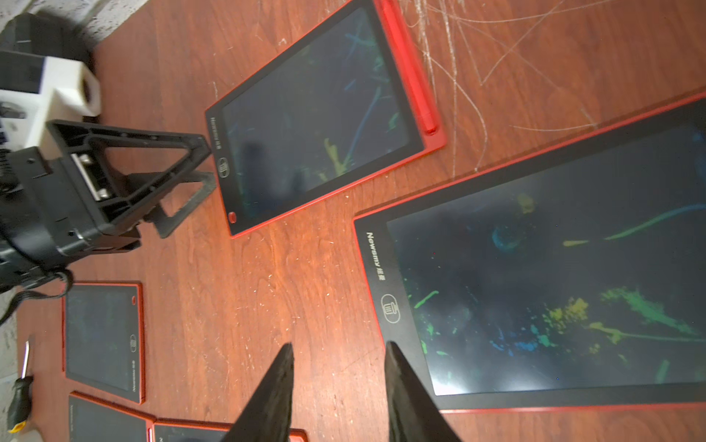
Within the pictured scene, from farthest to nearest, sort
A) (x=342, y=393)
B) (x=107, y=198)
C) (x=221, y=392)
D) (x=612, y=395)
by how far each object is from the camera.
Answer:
1. (x=221, y=392)
2. (x=342, y=393)
3. (x=107, y=198)
4. (x=612, y=395)

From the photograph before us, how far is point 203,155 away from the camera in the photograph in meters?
0.197

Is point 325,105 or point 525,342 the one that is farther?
point 325,105

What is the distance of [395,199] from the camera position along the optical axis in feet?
0.630

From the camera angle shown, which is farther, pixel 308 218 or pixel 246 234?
pixel 246 234

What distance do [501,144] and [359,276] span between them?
0.441 ft

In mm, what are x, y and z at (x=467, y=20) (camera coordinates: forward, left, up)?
(174, -88, 131)

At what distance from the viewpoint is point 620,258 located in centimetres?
14.0

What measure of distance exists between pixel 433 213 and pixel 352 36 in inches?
6.02

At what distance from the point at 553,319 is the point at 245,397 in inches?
10.59

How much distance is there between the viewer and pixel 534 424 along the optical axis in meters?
0.155

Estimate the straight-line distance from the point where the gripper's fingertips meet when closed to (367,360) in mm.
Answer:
118

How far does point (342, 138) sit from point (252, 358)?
0.702 ft

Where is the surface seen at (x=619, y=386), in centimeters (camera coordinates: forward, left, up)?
(13.9, -15.6, -8.8)

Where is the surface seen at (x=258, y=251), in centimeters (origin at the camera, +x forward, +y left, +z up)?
(24.4, 8.3, -3.0)

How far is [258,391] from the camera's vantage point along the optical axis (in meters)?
0.068

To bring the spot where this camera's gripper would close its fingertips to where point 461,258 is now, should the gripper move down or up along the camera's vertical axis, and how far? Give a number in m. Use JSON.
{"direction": "up", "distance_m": 0.025}

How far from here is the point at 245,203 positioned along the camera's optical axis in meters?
0.250

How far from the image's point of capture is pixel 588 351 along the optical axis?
14.5 centimetres

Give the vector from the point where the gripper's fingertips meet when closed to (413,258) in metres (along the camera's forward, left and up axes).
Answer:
(0.089, -0.052, 0.023)

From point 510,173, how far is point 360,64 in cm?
13.9

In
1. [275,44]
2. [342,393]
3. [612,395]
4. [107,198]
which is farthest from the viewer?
[275,44]

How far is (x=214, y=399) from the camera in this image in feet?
0.868

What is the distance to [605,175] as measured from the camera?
0.469ft

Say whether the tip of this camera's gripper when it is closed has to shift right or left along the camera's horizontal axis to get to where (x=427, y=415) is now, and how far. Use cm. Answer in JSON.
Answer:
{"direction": "right", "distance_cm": 2.1}

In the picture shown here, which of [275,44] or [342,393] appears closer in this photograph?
[342,393]

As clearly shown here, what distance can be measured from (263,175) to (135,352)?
28.5cm
